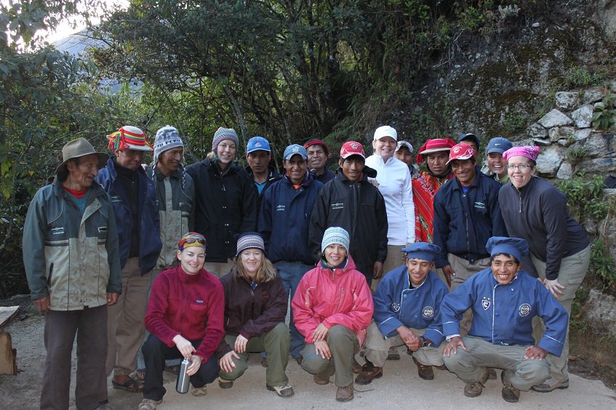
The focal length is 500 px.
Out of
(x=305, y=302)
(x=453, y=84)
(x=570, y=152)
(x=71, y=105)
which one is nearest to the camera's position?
(x=305, y=302)

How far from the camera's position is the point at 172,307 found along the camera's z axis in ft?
13.9

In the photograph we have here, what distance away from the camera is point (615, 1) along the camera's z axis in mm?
7160

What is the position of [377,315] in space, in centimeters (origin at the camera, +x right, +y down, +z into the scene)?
(63, 101, 455)

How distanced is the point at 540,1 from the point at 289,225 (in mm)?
5819

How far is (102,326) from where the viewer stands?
12.4ft

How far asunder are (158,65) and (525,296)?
6815 millimetres

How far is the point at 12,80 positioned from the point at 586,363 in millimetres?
6166

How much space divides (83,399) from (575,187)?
18.2ft

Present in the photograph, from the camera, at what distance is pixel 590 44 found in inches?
287

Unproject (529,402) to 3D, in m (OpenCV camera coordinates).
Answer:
(1.82, 1.62, 4.08)

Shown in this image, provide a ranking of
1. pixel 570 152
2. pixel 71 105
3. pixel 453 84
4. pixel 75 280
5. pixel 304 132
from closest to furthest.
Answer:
pixel 75 280, pixel 71 105, pixel 570 152, pixel 453 84, pixel 304 132

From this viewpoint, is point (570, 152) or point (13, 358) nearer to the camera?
point (13, 358)

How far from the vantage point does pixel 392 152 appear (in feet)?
17.5

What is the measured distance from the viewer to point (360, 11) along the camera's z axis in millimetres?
8344

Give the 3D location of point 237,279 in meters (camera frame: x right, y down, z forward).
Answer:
(-0.64, 0.67, 4.48)

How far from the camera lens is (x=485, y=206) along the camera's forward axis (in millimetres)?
4762

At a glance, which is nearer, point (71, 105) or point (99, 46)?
point (71, 105)

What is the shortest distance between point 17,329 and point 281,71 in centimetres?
580

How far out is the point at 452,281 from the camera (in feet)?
16.2

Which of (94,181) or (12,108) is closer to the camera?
(94,181)

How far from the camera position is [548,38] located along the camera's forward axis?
759 centimetres

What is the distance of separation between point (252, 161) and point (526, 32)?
17.3ft
